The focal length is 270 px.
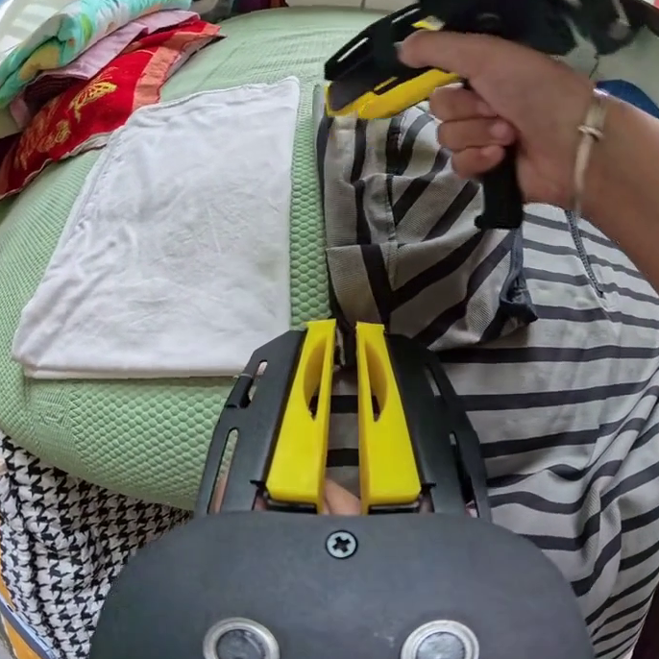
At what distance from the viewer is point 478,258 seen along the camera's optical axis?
194 mm

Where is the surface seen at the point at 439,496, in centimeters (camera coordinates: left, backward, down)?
(-2.8, -5.8, 4.3)

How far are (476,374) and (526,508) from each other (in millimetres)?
112

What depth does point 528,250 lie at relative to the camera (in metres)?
0.211

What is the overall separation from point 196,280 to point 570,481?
342 millimetres

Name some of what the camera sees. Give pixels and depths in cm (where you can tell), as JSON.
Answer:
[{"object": "folded white cloth", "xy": [170, 228], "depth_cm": 21.5}, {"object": "houndstooth fabric", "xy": [74, 545]}]

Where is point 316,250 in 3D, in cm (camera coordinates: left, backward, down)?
(1.1, -21.1, -6.3)

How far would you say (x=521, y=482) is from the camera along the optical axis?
155mm

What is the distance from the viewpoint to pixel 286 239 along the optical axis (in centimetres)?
21.0

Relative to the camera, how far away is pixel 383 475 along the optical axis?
2.53 inches

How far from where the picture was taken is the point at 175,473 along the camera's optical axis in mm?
177

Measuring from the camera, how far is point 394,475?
0.064m

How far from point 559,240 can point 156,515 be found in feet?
2.421

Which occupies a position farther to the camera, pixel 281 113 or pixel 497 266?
pixel 281 113

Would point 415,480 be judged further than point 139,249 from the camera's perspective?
No

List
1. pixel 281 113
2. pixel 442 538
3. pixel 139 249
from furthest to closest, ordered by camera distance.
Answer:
pixel 281 113, pixel 139 249, pixel 442 538

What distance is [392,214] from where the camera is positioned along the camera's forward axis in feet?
0.645

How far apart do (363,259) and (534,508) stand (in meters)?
0.222
